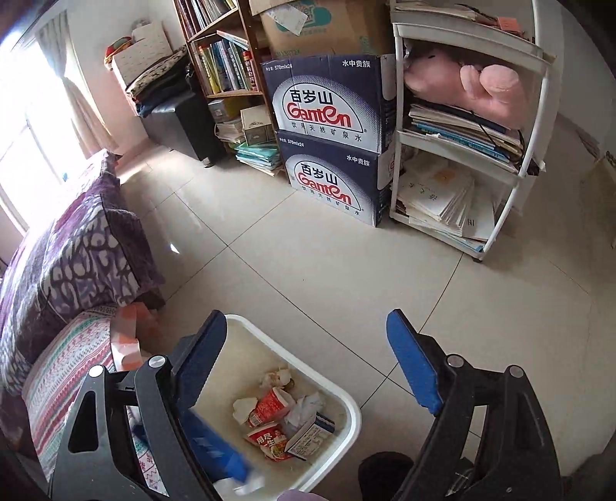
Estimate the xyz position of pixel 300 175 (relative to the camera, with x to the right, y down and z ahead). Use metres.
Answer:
(-0.026, -0.249, 0.754)

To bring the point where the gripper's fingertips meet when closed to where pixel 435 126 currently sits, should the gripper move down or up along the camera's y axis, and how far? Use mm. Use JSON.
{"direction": "up", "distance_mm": 285}

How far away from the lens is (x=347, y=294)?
1.840 feet

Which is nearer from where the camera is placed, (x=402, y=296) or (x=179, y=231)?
(x=402, y=296)

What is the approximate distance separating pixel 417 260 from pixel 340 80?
0.476 meters

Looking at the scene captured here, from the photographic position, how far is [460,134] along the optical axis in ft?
1.142

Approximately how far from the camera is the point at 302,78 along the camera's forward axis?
46.0 centimetres

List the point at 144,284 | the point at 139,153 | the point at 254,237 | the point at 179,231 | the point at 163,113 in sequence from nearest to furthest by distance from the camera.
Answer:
the point at 144,284 < the point at 254,237 < the point at 179,231 < the point at 163,113 < the point at 139,153

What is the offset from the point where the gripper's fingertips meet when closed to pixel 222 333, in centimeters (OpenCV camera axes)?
(-4.2, 0.2, -2.6)

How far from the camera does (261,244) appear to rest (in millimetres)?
705

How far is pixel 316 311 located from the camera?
21.52 inches

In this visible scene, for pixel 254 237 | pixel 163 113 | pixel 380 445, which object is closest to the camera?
pixel 380 445

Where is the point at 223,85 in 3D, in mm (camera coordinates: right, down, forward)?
(-346, -682, 756)

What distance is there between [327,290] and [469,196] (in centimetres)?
47.0

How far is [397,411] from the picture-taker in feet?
1.231

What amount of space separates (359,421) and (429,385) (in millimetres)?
166

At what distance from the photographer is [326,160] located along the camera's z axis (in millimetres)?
612

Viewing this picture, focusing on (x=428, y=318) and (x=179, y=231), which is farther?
(x=179, y=231)

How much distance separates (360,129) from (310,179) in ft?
0.912

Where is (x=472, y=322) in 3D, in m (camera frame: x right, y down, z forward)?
(0.391, 0.168, 0.447)

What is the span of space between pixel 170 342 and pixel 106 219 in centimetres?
36.8

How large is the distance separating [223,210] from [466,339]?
874 mm

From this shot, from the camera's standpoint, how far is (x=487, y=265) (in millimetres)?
521

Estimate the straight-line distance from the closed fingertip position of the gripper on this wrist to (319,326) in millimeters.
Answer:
419

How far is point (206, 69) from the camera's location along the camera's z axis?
0.706m

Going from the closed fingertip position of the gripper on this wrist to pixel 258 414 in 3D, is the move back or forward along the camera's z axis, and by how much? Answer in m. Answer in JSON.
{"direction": "forward", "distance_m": 0.228}
